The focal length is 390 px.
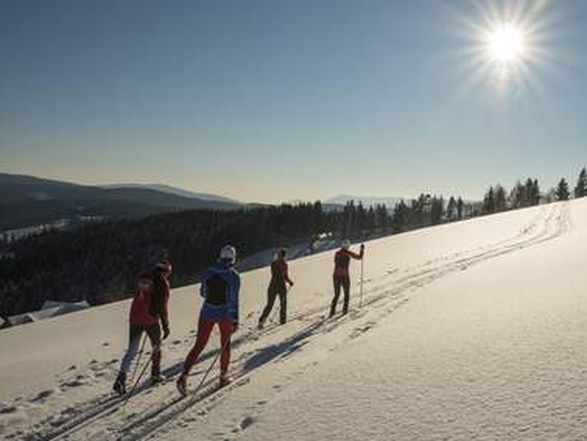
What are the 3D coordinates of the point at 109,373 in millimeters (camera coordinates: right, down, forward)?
(-3889, 3326, 9235)

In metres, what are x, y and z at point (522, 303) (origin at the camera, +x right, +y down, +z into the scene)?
(4.91, 1.76, 7.69)

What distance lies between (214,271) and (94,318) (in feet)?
44.0

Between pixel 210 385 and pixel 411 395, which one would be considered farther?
pixel 210 385

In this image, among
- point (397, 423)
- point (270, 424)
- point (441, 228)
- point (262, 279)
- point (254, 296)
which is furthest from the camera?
point (441, 228)

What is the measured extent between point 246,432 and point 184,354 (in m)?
5.76

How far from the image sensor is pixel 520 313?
6.90 m

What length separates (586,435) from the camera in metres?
3.04

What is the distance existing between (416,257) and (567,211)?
32.3m

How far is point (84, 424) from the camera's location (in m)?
6.43

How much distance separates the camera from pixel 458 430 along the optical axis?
3.66 meters

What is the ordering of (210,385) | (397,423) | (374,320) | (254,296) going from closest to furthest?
(397,423) < (210,385) < (374,320) < (254,296)

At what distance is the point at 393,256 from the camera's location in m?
26.9

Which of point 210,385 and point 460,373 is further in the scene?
point 210,385

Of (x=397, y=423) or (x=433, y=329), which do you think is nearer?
(x=397, y=423)

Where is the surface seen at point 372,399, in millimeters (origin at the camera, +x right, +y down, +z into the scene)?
(1012, 2221, 4748)

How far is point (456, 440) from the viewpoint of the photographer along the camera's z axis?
3.53 m

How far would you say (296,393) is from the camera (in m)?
5.62

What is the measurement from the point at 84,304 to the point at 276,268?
142 ft

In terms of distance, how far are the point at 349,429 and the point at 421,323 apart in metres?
4.43

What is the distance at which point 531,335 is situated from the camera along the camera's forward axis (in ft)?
18.4

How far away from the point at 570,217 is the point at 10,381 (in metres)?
43.9

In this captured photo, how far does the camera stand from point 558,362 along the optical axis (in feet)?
14.7
